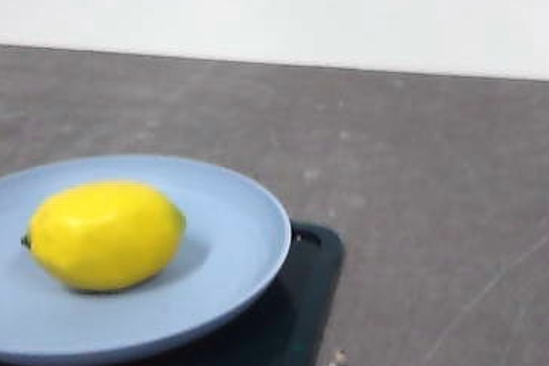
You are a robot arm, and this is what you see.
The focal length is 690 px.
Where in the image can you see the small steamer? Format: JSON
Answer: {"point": null}
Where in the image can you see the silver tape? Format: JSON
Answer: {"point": null}
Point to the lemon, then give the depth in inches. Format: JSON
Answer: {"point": [107, 235], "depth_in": 13.2}
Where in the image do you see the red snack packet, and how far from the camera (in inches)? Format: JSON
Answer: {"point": null, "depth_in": null}
